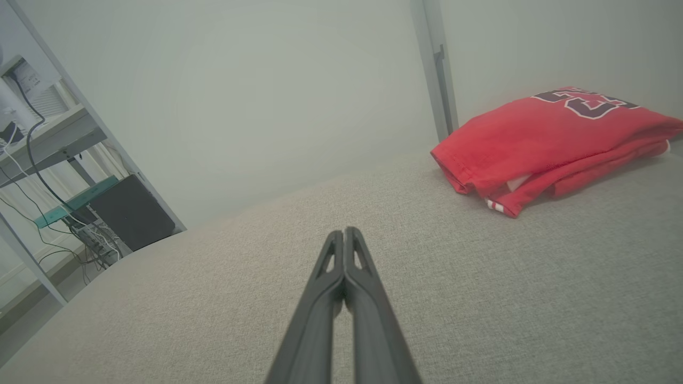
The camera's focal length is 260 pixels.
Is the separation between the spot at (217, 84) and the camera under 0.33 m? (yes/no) no
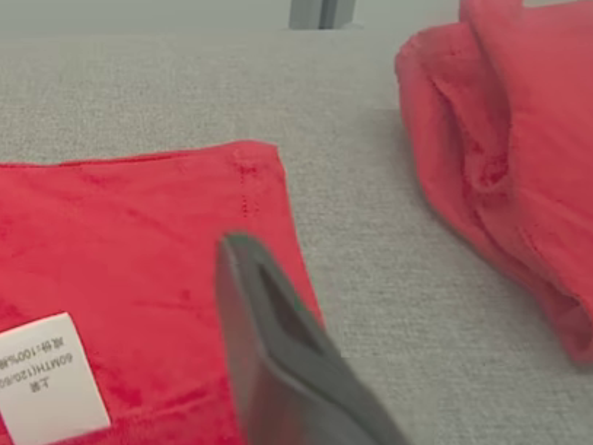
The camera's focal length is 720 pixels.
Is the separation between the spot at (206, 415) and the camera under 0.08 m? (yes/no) no
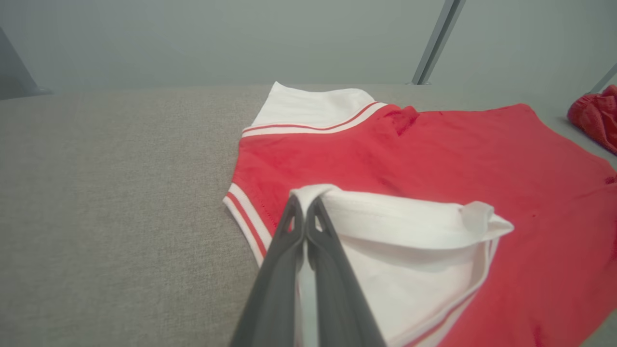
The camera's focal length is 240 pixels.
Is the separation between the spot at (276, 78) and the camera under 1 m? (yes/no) yes
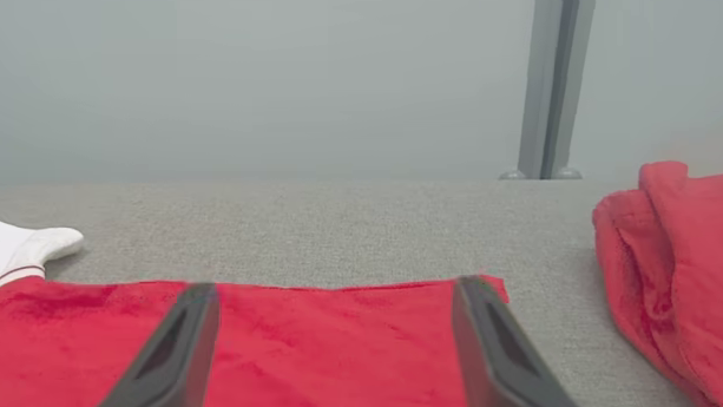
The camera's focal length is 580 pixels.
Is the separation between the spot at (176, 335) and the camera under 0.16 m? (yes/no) yes
